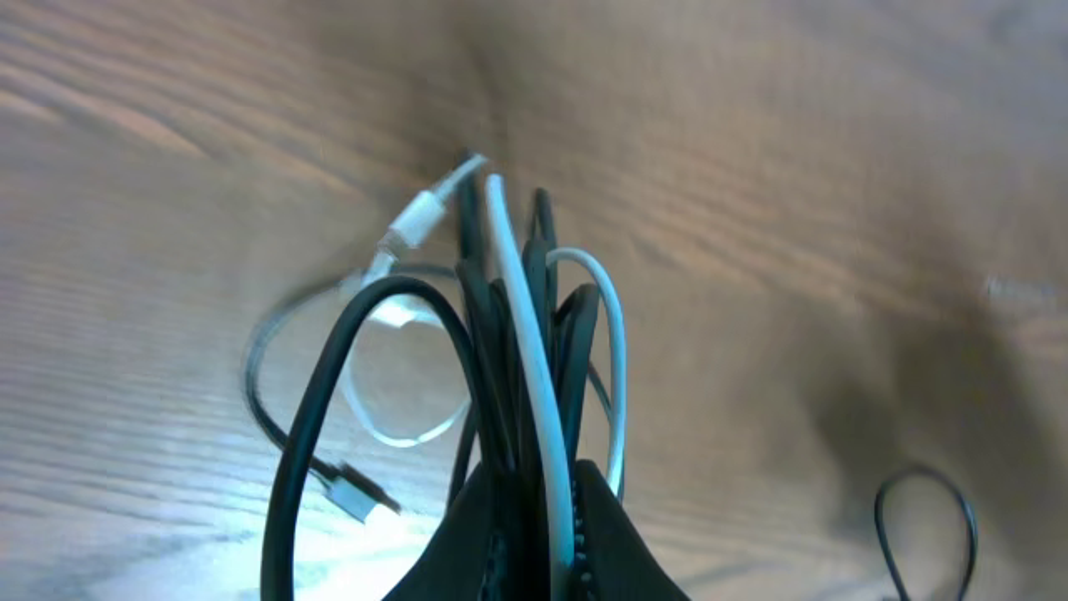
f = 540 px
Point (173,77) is 0.0 in above the table.
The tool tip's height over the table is 8.4 in.
